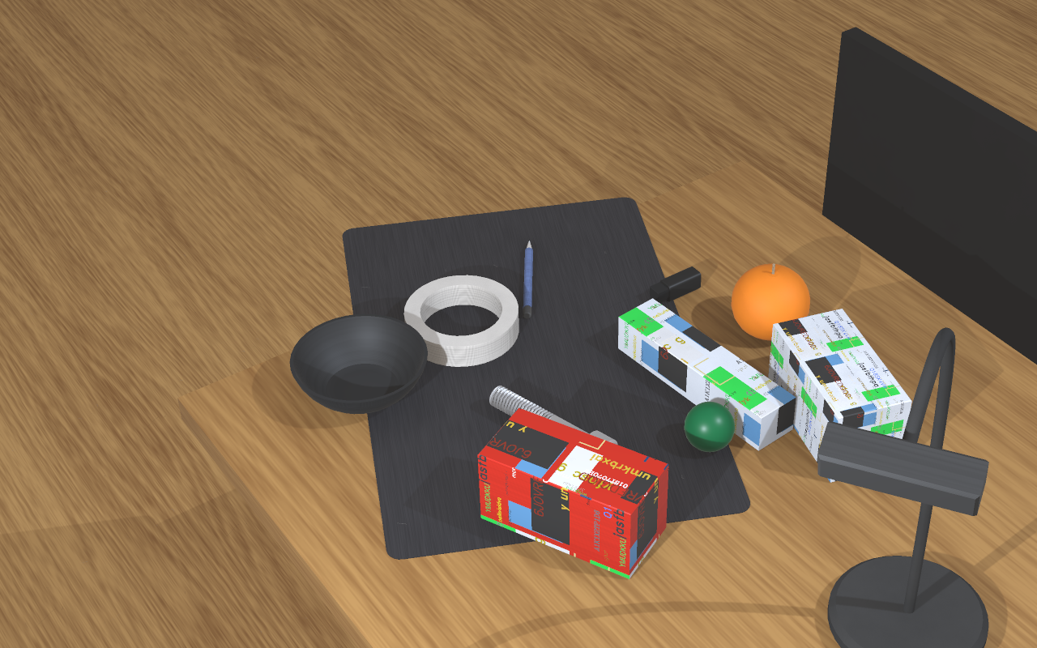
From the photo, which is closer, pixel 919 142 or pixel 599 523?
pixel 599 523

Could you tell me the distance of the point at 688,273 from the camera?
1604 mm

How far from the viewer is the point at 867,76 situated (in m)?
1.779

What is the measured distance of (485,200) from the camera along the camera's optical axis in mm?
3361

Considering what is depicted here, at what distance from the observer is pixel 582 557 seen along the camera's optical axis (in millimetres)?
1344

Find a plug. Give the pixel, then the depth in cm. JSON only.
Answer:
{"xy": [676, 285], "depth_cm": 159.2}

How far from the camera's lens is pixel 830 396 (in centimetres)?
138.3

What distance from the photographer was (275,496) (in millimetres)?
1412

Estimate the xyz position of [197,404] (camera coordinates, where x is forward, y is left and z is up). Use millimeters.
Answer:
(1505, 286, -72)

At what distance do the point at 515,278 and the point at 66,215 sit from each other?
6.381 feet

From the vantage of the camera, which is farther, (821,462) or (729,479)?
(729,479)

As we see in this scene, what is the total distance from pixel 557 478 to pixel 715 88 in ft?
8.096

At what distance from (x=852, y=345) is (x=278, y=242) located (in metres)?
1.989

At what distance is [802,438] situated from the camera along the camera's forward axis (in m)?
1.448

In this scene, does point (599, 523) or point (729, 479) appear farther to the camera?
point (729, 479)

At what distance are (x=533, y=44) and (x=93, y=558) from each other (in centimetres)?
171.6

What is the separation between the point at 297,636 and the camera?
2.498 meters

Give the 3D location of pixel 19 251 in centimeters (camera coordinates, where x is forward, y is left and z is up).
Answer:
(326.6, 96.4, 14.0)
